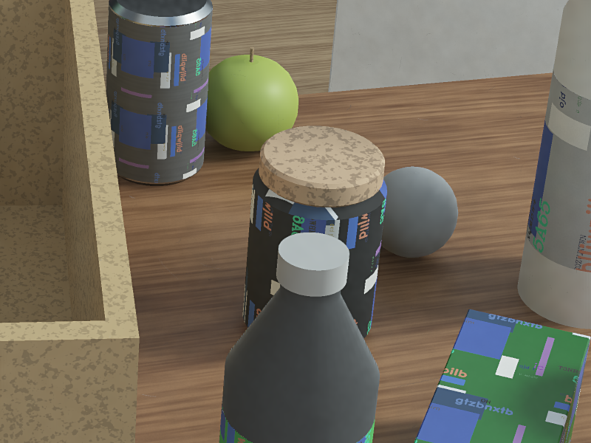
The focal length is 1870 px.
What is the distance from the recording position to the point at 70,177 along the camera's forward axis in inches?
42.39

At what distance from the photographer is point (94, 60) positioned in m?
0.997

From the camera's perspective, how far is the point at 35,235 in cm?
115.5

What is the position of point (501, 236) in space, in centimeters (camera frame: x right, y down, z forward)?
(13.3, 1.0, 120.3)

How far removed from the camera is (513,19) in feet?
7.690

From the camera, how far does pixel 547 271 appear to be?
3.646 feet

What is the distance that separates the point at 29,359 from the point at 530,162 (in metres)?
0.591

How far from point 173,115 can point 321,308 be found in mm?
431

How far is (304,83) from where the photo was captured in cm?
342.3

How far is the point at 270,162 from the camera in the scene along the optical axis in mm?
1027

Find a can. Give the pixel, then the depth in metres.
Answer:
[158,87], 1.182 metres

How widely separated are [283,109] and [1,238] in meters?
0.215

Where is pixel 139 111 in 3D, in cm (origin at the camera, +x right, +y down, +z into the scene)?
(-10.0, -7.1, 119.2)

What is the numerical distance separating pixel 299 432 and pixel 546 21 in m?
1.596

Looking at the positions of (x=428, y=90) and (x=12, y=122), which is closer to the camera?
(x=12, y=122)

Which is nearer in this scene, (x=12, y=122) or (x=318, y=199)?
(x=318, y=199)

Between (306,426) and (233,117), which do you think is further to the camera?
(233,117)

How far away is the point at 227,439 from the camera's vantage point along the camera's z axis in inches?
32.24

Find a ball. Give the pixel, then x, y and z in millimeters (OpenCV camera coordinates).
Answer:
(417, 212), at (74, -6, 1137)
